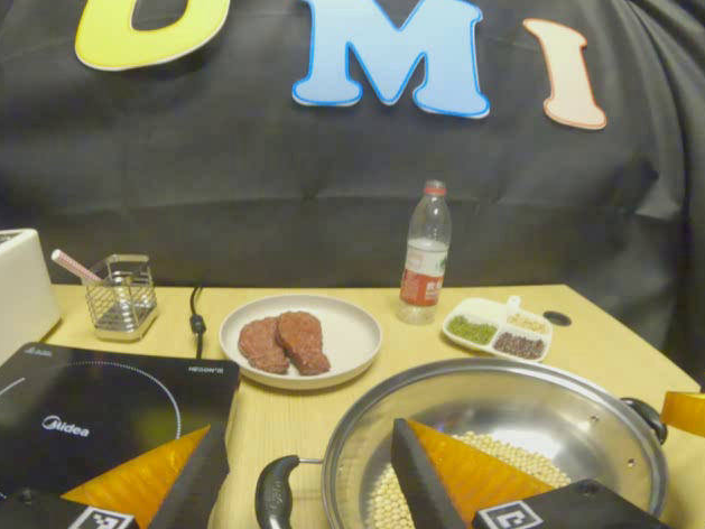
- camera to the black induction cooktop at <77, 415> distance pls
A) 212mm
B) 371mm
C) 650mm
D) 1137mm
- A)
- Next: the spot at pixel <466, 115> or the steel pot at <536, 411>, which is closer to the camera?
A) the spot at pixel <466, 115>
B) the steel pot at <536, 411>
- B)
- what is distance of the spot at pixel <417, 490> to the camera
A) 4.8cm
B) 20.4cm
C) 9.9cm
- C)
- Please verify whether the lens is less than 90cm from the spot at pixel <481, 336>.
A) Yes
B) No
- A)
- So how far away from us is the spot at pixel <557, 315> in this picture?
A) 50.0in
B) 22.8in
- B)
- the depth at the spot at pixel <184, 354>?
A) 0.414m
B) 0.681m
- A)
